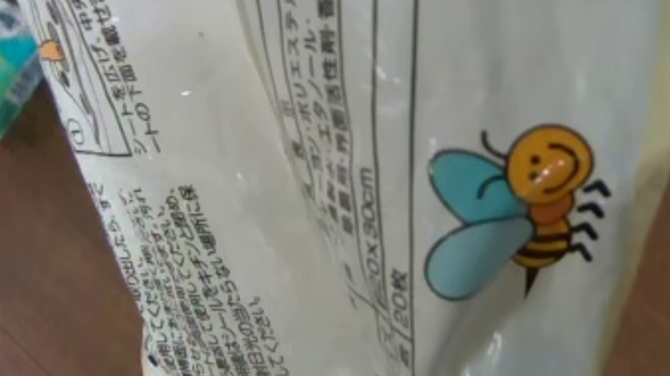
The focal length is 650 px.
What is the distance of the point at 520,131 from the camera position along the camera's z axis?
63mm

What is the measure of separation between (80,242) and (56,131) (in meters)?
0.066

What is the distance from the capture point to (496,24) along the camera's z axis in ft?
0.203

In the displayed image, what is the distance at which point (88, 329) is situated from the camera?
1.216 ft

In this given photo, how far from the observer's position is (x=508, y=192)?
0.064 m

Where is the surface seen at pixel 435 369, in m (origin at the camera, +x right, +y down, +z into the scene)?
(0.011, 0.019, 0.067)

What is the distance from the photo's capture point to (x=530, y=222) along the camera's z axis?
6.4 centimetres

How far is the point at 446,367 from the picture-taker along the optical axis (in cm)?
6.7

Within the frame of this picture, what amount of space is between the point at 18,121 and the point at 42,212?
56 millimetres

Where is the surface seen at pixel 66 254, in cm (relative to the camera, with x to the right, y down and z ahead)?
(-14.3, 3.5, 37.9)

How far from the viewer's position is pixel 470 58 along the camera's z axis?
0.206 feet

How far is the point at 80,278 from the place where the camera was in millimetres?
376

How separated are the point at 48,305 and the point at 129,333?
0.046 metres

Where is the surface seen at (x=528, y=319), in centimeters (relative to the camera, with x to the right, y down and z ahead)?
(2.0, 1.4, 6.5)

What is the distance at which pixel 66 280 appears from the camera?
1.236ft
